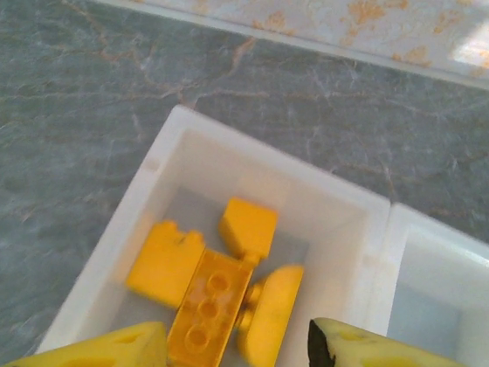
Does the small curved yellow-orange lego at pixel <262, 323> fit in 0.5 inches of space side to side? True or false?
=> False.
I'm curious how long the small curved yellow-orange lego at pixel <262, 323> is.
=> I'd guess 2.1 inches.
The small curved yellow-orange lego at pixel <262, 323> is how far from the camera?
=> 7.2 inches from the camera.
